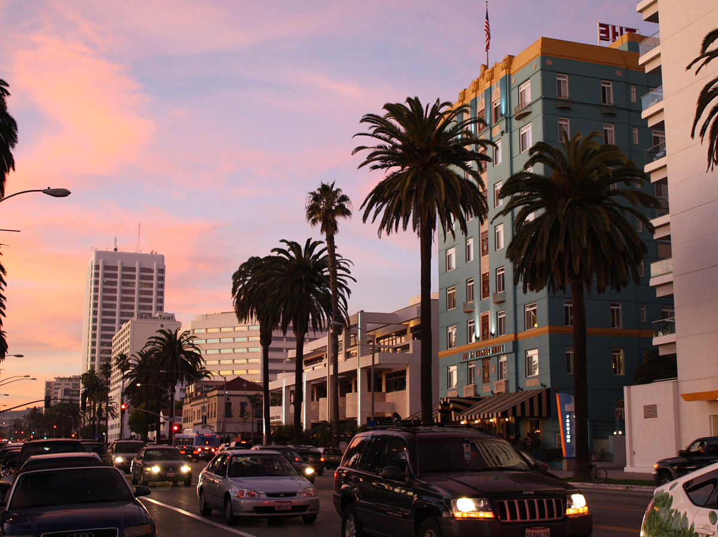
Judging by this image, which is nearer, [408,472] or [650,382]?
[408,472]

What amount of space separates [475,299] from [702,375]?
22.1m

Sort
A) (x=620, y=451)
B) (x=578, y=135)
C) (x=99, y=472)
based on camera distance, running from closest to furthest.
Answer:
1. (x=99, y=472)
2. (x=578, y=135)
3. (x=620, y=451)

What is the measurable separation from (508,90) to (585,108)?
17.9 feet

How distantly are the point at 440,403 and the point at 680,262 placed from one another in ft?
77.6

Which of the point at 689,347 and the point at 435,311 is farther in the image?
the point at 435,311

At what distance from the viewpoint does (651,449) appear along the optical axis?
135 ft

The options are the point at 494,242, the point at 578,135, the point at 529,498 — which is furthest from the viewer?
the point at 494,242

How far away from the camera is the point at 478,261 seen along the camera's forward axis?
195 ft

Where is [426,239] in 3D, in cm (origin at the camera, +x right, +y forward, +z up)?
(334, 4138, 143)

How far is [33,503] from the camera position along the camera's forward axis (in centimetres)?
1127

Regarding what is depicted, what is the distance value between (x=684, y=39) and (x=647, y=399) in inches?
703

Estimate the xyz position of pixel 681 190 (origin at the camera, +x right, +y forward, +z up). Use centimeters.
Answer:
(1550, 4050, 376)

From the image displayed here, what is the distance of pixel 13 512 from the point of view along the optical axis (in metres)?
10.9

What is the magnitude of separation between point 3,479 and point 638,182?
3049 cm

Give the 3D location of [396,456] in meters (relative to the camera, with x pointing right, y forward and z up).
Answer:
(0.54, 11.88, -2.66)

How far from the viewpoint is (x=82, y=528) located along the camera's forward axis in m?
10.1

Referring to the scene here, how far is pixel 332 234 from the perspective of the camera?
61.6 meters

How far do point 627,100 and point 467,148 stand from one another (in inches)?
569

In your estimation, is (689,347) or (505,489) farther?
(689,347)

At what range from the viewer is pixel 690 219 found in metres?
39.8

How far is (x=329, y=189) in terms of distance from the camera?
62.9 m

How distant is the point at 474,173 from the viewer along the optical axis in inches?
1662
